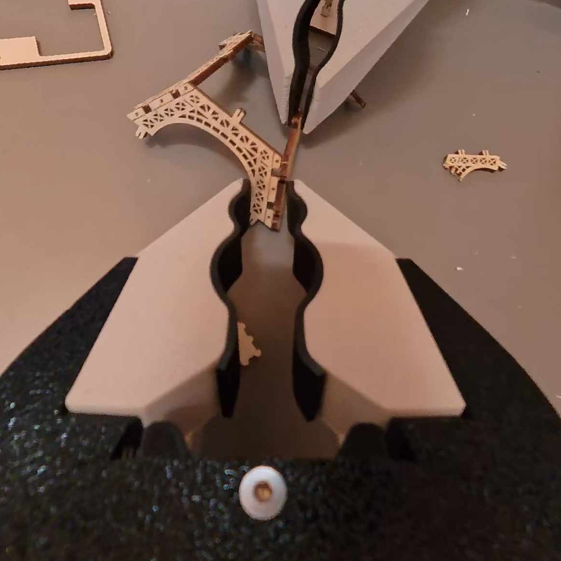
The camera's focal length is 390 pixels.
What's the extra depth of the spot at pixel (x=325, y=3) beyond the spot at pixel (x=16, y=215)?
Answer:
about 4.6 centimetres
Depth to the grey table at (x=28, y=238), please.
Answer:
about 13.6 centimetres
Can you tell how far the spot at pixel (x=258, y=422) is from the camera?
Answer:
about 14.6 centimetres
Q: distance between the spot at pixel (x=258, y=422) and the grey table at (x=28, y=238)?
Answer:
about 10.5 centimetres
